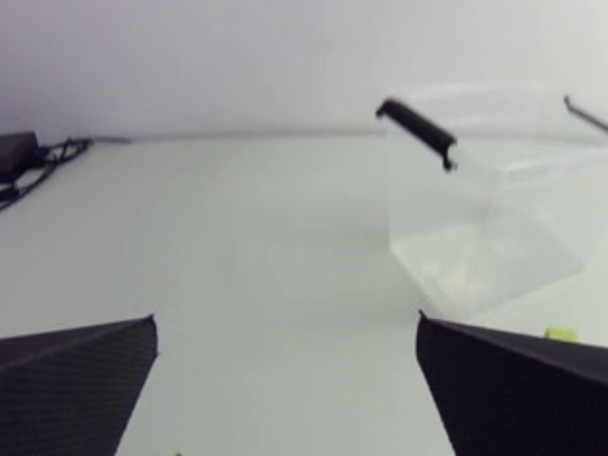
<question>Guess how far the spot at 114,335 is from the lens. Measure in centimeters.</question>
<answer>About 8.3 centimeters.</answer>
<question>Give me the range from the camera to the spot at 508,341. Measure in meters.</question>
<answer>About 0.075 meters.</answer>
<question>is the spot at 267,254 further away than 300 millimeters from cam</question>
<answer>Yep.</answer>
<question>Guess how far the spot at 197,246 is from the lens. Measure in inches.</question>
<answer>About 20.2 inches.</answer>
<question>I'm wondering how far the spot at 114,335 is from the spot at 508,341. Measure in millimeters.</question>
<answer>About 78 millimeters.</answer>
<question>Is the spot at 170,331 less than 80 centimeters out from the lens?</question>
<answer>Yep.</answer>
